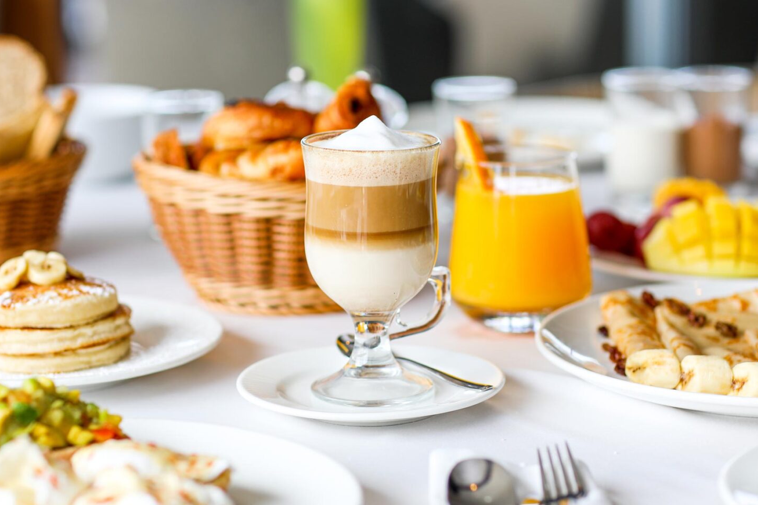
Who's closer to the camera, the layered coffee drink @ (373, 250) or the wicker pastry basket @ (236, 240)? the layered coffee drink
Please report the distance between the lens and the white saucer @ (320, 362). ~86.6 cm
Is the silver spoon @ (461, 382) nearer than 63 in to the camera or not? yes
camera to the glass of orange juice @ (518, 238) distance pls ~93.4 cm
